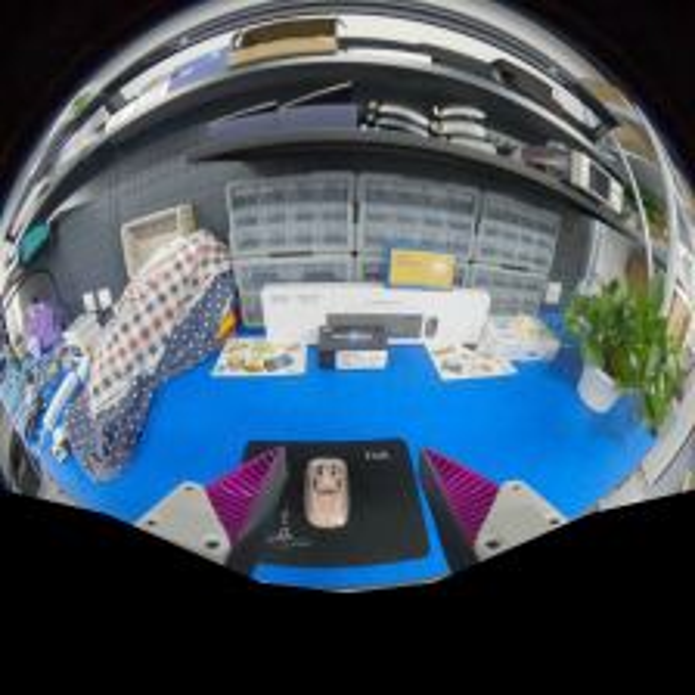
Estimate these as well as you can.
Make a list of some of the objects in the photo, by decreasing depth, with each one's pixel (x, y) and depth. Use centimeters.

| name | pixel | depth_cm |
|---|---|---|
| sticker sheet | [240, 355] | 60.9 |
| sticker sheet | [454, 361] | 60.1 |
| white keyboard box | [293, 311] | 59.9 |
| white tissue box | [497, 339] | 58.0 |
| small black box | [339, 345] | 55.6 |
| yellow box | [408, 265] | 54.4 |
| polka dot cloth | [156, 299] | 47.2 |
| pink computer mouse | [324, 479] | 34.1 |
| black mouse pad | [386, 525] | 29.8 |

